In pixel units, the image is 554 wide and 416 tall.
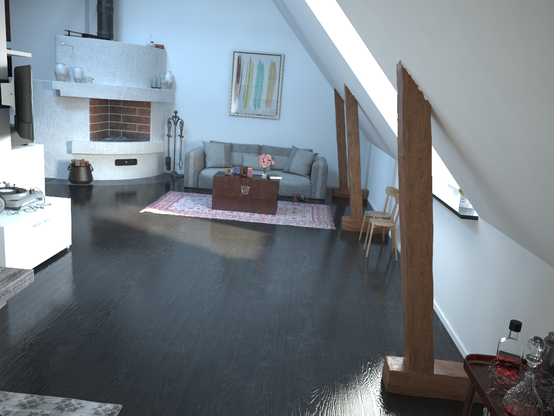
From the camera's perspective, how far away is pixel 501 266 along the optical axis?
285 centimetres

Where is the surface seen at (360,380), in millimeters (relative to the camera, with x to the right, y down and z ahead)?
(509, 1049, 2922)

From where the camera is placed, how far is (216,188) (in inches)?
266

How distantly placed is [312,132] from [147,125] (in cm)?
305

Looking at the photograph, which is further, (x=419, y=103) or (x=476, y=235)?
(x=476, y=235)

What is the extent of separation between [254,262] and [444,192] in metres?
1.94

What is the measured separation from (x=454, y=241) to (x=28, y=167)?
424 cm

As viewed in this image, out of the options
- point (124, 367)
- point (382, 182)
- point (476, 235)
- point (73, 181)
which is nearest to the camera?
point (124, 367)

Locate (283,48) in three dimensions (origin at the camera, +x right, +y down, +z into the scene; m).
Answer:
(0.11, -2.93, 8.84)

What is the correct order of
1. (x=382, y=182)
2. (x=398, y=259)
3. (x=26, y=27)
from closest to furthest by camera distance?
(x=398, y=259)
(x=382, y=182)
(x=26, y=27)

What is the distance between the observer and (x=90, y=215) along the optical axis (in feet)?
19.8

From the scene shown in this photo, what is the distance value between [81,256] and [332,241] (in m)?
2.79

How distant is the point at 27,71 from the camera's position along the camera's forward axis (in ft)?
12.9

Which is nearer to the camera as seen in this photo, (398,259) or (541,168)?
(541,168)

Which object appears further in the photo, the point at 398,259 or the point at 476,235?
the point at 398,259

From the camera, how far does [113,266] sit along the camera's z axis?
4.42 meters

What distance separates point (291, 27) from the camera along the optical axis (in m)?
8.42

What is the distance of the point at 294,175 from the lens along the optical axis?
27.2 ft

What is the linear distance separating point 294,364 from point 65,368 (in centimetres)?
137

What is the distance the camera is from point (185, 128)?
926 centimetres

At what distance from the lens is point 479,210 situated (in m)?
3.13

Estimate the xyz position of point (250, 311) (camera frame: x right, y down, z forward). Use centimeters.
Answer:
(-21, 80, 373)

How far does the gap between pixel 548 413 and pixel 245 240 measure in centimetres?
417
